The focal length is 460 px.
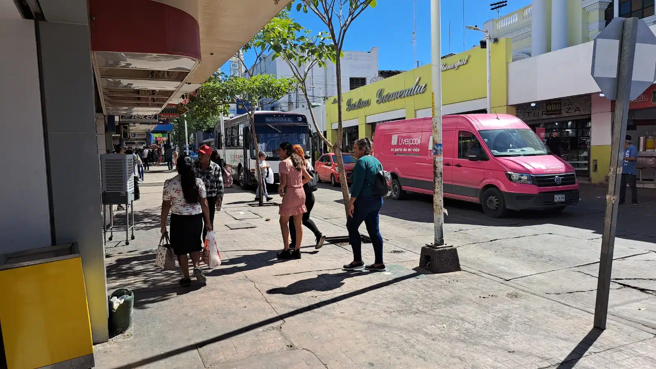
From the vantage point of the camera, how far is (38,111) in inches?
146

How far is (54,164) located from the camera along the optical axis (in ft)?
12.4

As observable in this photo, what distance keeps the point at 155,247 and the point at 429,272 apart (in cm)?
480

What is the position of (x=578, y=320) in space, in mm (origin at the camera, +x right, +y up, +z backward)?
(2423, -1322, -4422)

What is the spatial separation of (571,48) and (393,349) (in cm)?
1533

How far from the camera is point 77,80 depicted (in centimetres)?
380

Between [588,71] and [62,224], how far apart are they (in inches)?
626

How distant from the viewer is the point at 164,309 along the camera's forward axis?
4898 mm

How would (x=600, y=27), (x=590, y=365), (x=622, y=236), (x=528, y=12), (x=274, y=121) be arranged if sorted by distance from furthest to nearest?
(x=528, y=12)
(x=600, y=27)
(x=274, y=121)
(x=622, y=236)
(x=590, y=365)

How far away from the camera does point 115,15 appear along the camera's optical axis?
516 cm

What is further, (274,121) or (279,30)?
(274,121)

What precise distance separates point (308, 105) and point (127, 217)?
3830mm

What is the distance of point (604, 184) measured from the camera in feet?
53.3

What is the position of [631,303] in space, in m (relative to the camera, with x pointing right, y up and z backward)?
(3.28, -1.29, -4.94)

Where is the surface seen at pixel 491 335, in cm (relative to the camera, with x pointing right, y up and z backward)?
(147, -136, -410)

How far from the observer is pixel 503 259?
6848 mm

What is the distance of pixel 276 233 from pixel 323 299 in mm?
4245

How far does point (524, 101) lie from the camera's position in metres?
17.5

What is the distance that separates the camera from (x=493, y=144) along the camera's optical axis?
10805mm

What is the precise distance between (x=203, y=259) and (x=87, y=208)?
1914 mm

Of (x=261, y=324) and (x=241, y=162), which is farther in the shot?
(x=241, y=162)

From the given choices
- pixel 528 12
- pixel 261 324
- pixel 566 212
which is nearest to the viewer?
pixel 261 324

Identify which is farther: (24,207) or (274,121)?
(274,121)
